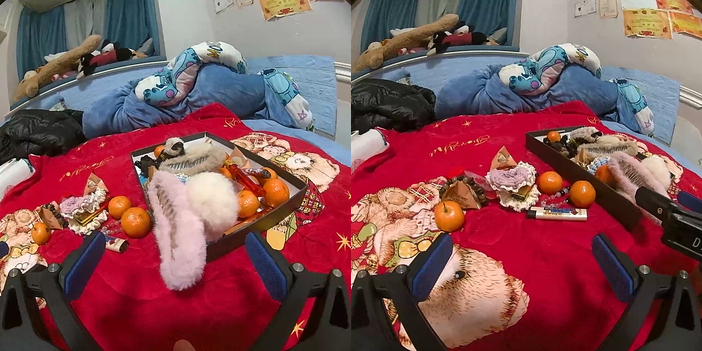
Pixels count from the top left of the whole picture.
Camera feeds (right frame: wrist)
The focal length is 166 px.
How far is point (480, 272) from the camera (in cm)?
14.8
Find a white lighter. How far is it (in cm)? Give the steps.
Position in the image: (558, 214)
Edges: (526, 212), (587, 215)
Apparent size = sqrt((587 - 526)^2 + (215 - 212)^2) = 61 px
Physical size: about 8.0 cm
Distance from the camera = focal length * physical size / apparent size = 166 * 8.0 / 61 = 21.8 cm
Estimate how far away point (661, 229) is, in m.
0.183
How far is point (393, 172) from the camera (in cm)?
29.4
